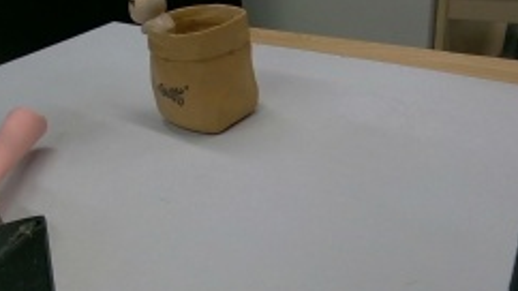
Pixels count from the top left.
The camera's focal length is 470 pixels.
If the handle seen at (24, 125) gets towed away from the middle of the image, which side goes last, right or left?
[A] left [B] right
[B] right
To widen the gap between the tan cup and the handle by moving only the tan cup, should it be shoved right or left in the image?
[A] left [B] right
[B] right
